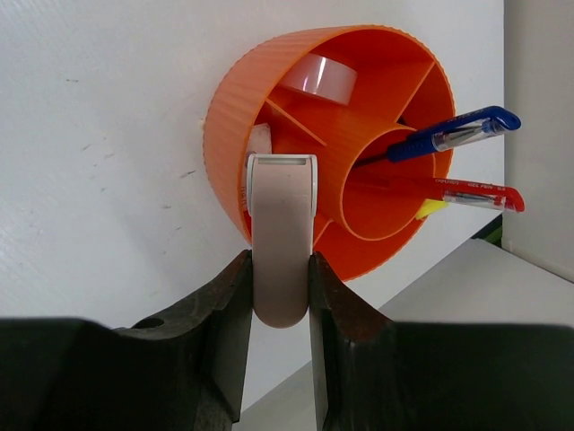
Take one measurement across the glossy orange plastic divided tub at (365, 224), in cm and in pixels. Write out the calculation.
True size ~ 12.9 cm
Opposite edges: (216, 91), (423, 176)
Size in the image = sqrt((423 - 216)**2 + (176 - 91)**2) = 224 px
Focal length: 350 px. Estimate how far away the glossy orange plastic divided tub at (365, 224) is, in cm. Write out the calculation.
Depth = focal length * true size / size in the image = 350 * 12.9 / 224 = 20.2 cm
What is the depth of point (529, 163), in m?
0.408
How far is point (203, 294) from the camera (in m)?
0.096
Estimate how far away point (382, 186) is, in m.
0.207
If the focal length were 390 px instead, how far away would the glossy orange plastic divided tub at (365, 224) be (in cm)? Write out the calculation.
Depth = focal length * true size / size in the image = 390 * 12.9 / 224 = 22.5 cm
